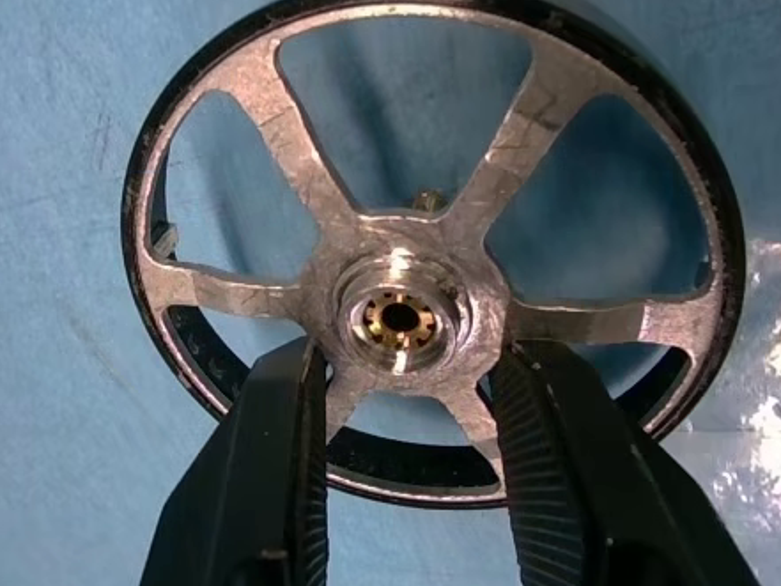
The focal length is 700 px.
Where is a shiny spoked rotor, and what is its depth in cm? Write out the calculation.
Location: (408, 307)
Opposite edges: (161, 350), (696, 121)
Size in the image = sqrt((696 - 161)^2 + (350 - 121)^2) = 582 px
True size ≈ 8.1 cm
Distance = focal length * true size / size in the image = 700 * 8.1 / 582 = 9.7 cm
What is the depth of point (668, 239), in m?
0.103
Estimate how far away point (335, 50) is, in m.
0.110
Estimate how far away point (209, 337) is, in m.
0.117
